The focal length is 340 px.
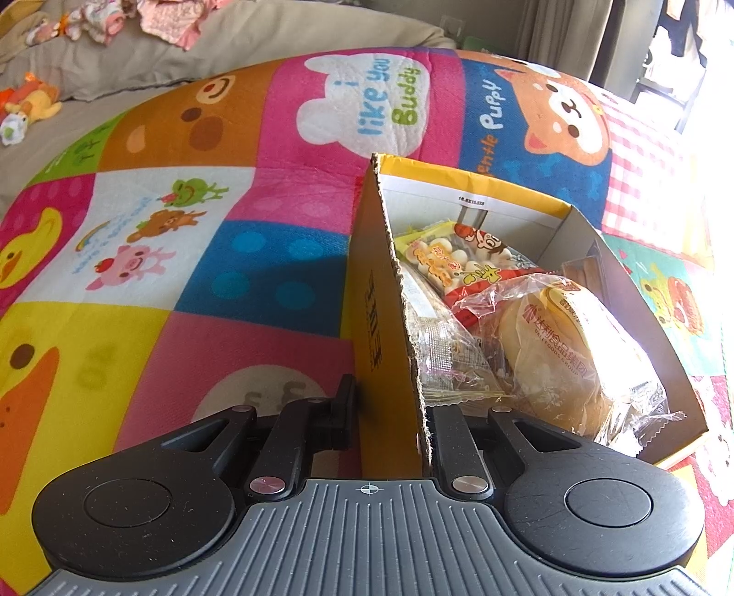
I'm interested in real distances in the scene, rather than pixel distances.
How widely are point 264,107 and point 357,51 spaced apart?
0.448 feet

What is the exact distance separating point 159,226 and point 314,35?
2.588ft

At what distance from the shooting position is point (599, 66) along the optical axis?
1.654ft

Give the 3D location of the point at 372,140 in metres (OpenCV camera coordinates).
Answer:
(0.002, -0.158, 0.307)

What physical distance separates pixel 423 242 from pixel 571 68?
0.72 metres

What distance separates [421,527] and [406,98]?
0.35 m

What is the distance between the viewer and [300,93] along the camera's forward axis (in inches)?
11.37

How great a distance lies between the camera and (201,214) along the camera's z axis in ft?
0.84

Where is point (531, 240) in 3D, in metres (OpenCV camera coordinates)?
(0.118, -0.046, 0.229)

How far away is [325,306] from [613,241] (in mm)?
369

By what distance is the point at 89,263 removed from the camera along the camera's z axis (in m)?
0.21

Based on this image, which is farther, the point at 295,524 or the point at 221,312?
the point at 221,312

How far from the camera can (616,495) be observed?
0.154 ft

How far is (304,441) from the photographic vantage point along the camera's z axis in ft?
0.26

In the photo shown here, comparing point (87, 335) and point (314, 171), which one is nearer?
point (87, 335)

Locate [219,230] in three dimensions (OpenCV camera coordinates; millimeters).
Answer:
(-115, -55, 237)

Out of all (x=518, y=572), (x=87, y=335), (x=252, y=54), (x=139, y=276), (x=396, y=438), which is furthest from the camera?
(x=252, y=54)

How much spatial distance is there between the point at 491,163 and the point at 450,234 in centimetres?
17.7

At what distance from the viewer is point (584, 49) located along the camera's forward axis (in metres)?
0.48

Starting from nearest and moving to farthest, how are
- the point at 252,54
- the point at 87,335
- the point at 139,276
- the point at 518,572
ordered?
the point at 518,572, the point at 87,335, the point at 139,276, the point at 252,54

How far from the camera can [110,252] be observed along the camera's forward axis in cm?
21.8

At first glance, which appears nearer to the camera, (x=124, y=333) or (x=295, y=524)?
(x=295, y=524)

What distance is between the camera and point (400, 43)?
0.71 meters
